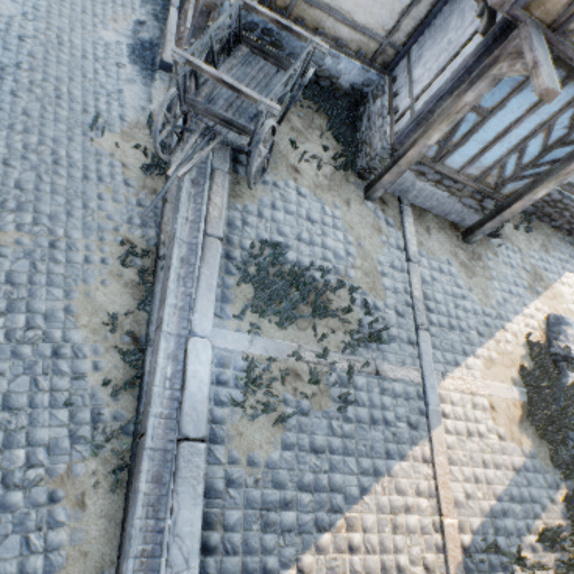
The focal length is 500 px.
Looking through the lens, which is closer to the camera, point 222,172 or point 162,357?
point 162,357

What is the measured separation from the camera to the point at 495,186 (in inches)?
393

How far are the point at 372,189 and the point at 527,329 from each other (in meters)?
4.58

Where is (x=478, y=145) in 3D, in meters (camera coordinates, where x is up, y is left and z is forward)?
(2.64, -3.60, 9.13)

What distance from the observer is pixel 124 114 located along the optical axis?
11.1 meters

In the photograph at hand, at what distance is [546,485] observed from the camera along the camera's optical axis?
8.70 meters

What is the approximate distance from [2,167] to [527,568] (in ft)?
35.5

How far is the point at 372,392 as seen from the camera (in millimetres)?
7897

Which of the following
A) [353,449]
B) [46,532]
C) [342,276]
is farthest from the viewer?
[342,276]

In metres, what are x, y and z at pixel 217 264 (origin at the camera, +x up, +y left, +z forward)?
(0.34, 1.01, 7.47)

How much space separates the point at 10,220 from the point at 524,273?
34.4ft

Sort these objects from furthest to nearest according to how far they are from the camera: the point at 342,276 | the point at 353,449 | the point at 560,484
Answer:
the point at 560,484 > the point at 342,276 > the point at 353,449

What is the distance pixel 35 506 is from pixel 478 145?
29.3 feet

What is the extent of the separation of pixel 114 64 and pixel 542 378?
1190 cm

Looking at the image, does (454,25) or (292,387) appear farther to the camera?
(454,25)

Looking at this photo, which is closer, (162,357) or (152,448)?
(152,448)

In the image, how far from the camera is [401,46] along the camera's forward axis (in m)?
9.89

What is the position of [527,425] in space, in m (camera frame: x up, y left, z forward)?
(-2.59, -4.55, 9.17)

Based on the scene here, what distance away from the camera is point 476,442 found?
842 cm

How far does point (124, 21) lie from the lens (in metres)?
13.4

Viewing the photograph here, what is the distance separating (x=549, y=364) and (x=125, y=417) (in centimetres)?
802

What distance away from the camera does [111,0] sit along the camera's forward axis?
13.6 meters

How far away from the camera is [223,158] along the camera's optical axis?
333 inches
